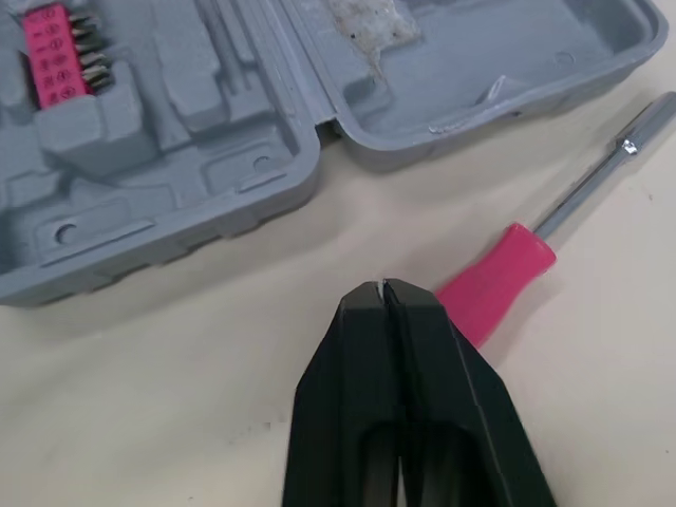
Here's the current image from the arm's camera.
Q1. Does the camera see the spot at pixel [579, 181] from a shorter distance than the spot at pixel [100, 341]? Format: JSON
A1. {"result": false}

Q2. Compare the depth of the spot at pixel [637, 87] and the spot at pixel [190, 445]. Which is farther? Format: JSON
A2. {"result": "spot at pixel [637, 87]"}

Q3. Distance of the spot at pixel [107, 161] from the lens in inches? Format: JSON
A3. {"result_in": 5.4}

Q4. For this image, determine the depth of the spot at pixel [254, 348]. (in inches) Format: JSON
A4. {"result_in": 5.1}

